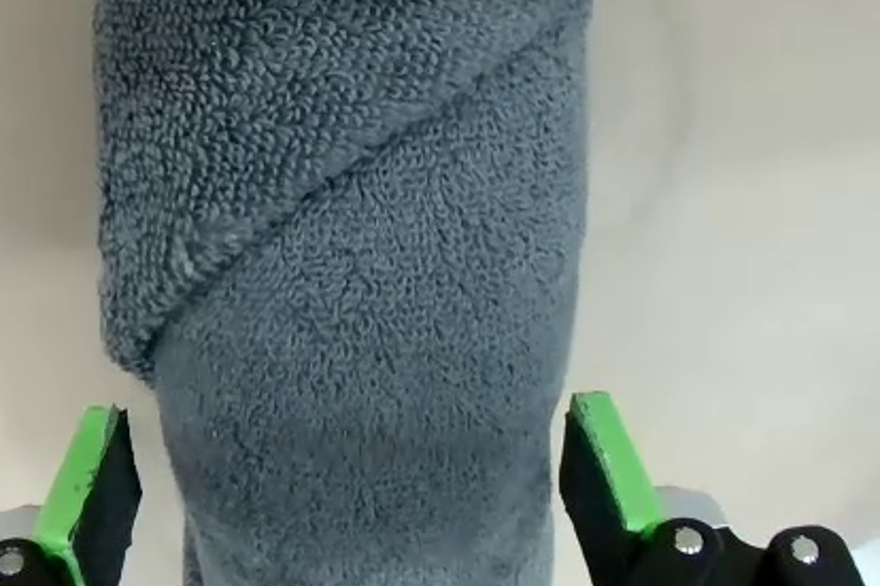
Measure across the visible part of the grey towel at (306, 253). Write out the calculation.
Physical size ≈ 7.7 cm
Opposite edges: (100, 253), (579, 253)
Apparent size = 579 - 100 = 479 px
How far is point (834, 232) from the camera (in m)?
0.227
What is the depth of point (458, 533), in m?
0.125
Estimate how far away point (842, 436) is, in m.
0.270
